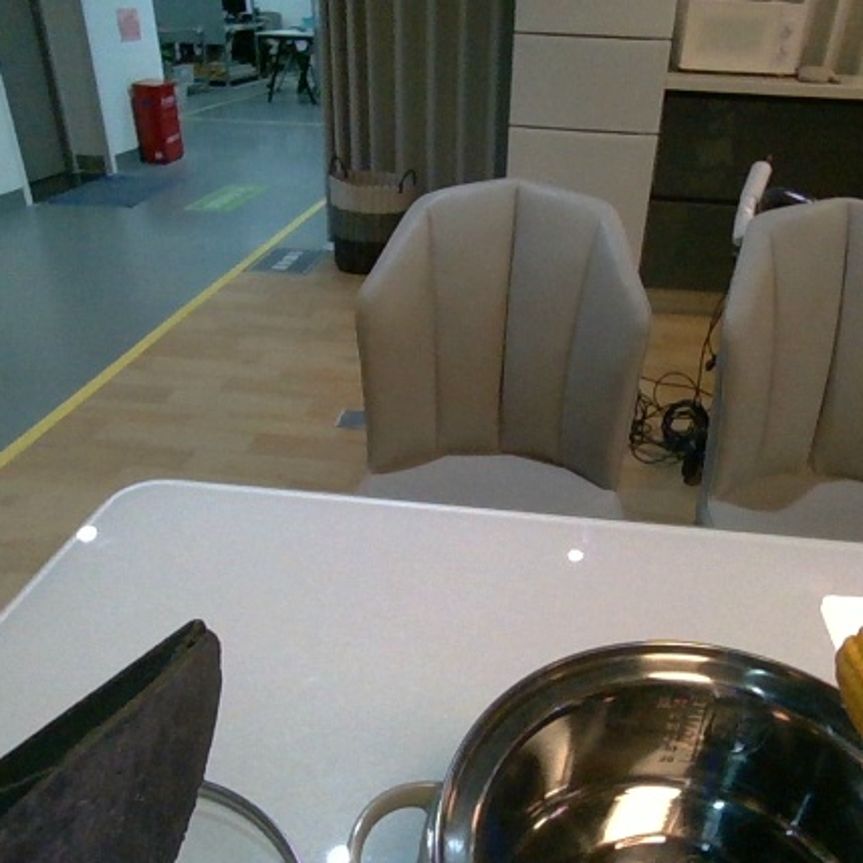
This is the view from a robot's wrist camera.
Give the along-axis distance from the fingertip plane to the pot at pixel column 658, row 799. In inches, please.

about 7.8 inches

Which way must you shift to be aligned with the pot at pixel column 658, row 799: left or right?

right

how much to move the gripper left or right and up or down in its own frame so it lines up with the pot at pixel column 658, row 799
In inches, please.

right by 3.4 inches / down by 10.8 inches

